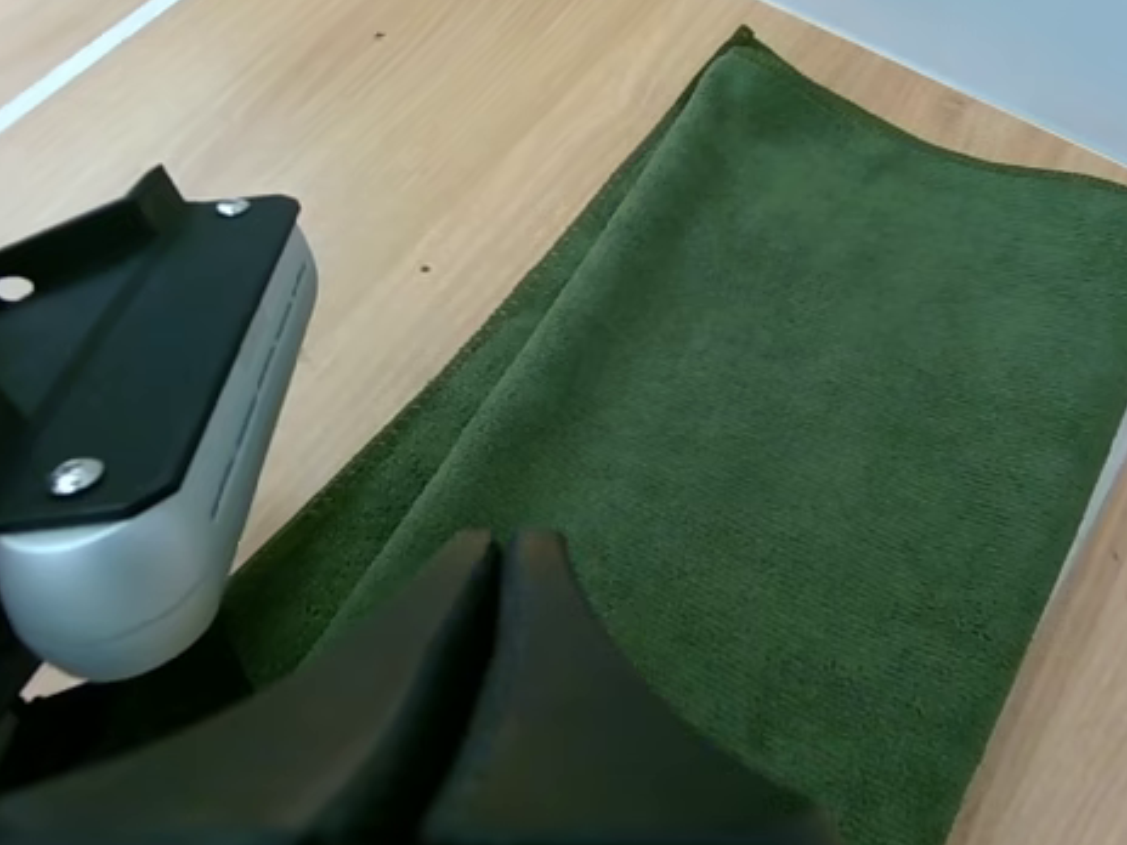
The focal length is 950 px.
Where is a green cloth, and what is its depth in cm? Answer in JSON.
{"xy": [810, 382], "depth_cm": 31.6}
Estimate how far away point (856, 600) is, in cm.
28.0
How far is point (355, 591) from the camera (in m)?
0.29
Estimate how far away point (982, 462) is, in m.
0.30
